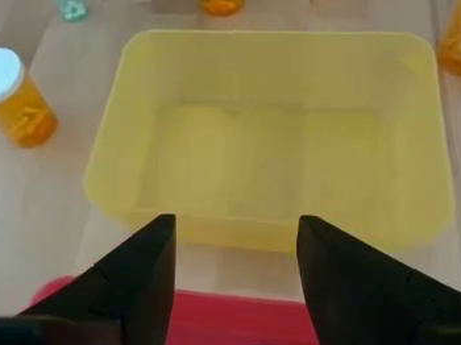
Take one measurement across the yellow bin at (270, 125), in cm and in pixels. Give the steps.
True span ≈ 18.6 cm
Edges: (97, 140), (446, 143)
Span in pixels = sqrt((446 - 97)^2 + (143 - 140)^2) = 349 px
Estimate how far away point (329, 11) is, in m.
0.360
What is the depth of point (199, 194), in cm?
29.2
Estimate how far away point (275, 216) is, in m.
0.277
